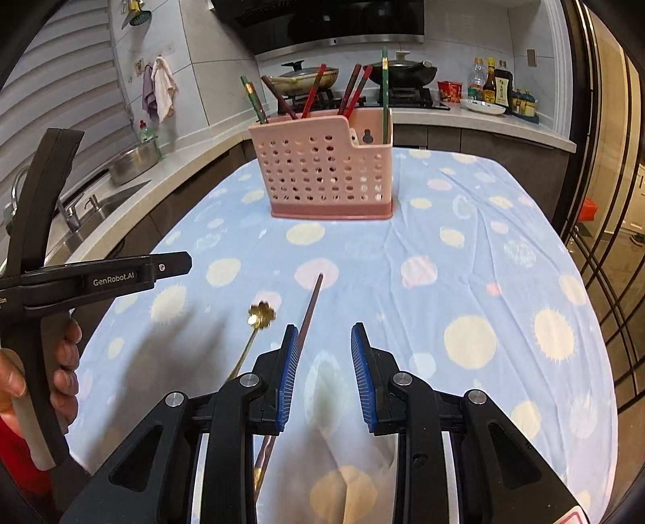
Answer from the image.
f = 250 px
Input: Please identify which of the point at (x=310, y=240) and the point at (x=432, y=168) is nearest the camera.
Output: The point at (x=310, y=240).
Input: Distance between the point at (x=432, y=168) and the point at (x=215, y=199) please
Output: 452 millimeters.
Input: how far away is the point at (x=149, y=194) from the camera in this shot
Output: 479 millimeters.
Input: Which of the two, the point at (x=465, y=166) or the point at (x=340, y=165), is further from the camera?
Output: The point at (x=465, y=166).
Input: So how far away from us is the point at (x=277, y=279) in this picture?
Output: 279 millimeters.
Input: How far does the point at (x=465, y=166) sit from the point at (x=310, y=240)?
Output: 393 millimeters.
